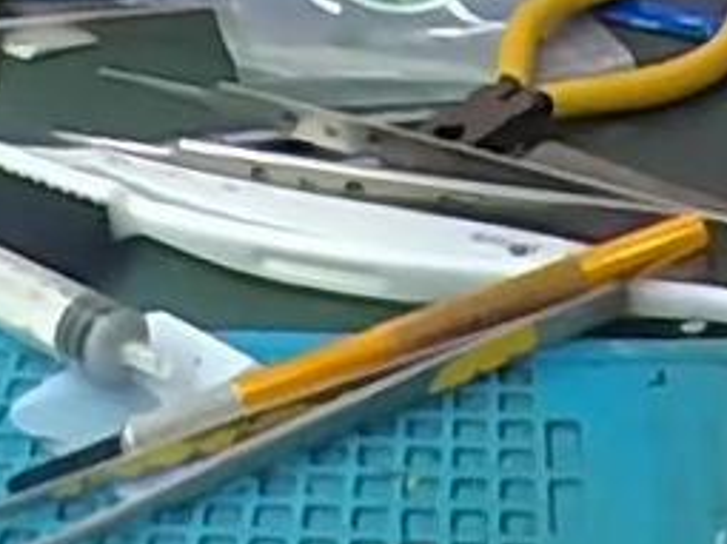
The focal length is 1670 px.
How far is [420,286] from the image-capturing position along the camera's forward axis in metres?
0.318

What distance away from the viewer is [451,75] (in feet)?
1.299

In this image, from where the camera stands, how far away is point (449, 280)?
0.317 metres

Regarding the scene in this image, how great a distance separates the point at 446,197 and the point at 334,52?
0.072 meters

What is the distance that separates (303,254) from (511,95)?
0.075 m

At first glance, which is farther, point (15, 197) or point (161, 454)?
point (15, 197)

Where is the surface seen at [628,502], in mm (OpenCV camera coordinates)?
(43, 38, 270)

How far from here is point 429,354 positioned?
0.954ft

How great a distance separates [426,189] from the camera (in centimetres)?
33.9

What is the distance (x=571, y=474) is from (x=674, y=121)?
12.9 cm

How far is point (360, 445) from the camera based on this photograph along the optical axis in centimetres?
28.2

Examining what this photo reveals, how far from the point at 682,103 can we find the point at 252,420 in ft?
0.504

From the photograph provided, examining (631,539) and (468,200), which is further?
(468,200)

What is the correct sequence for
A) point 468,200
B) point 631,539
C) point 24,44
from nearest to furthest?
1. point 631,539
2. point 468,200
3. point 24,44

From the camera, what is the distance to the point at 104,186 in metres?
0.337

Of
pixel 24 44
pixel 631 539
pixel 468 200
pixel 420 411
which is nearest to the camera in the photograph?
pixel 631 539

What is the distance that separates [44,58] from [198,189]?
94mm

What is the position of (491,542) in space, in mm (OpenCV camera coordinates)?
(20, 43, 263)

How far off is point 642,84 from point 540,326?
105 mm

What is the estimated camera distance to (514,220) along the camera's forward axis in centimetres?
33.2

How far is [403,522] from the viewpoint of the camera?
0.877 feet

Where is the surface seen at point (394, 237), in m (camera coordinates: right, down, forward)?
(0.006, -0.007, 0.336)

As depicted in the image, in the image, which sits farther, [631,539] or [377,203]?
[377,203]
